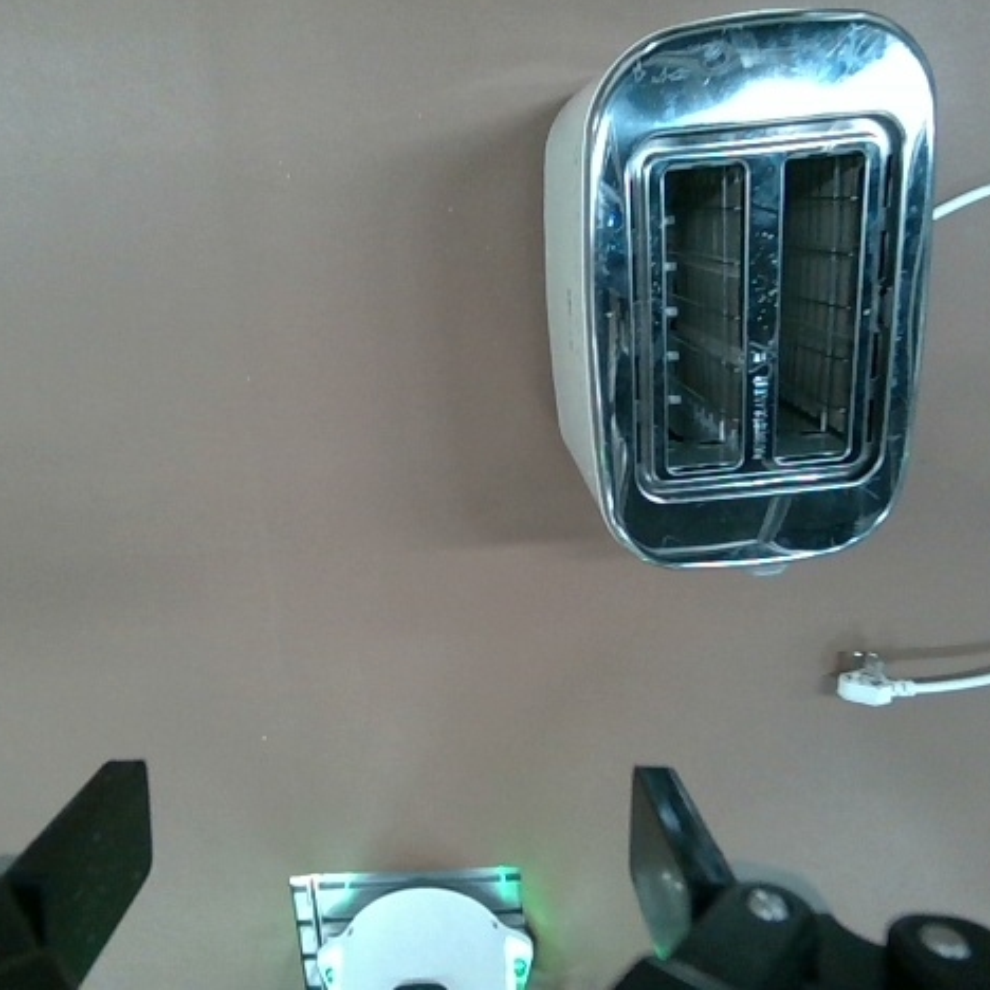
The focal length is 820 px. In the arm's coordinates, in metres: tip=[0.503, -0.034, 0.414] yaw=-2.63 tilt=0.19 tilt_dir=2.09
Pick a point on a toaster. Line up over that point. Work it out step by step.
Toaster: at (754, 292)
Going straight down, the gripper lands at: (428, 393)
Error right in the picture ≈ 0.151 m
Error up in the picture ≈ 0.078 m
Picture right, in the arm's axes = (cos(yaw), sin(yaw)) = (cos(-2.63), sin(-2.63)) = (-0.872, -0.490)
Picture up, in the arm's axes = (-sin(yaw), cos(yaw)) = (0.490, -0.872)
Move = error right · picture right + error up · picture up = 0.151 · (-0.872, -0.490) + 0.078 · (0.490, -0.872) = (-0.093, -0.142) m
New position = tip + move = (0.503, -0.034) + (-0.093, -0.142) = (0.410, -0.176) m
Length of the move = √((-0.093)² + (-0.142)²) = 0.170 m
Lined up already (within 0.02 m)? 0.170 ≥ 0.02, so no
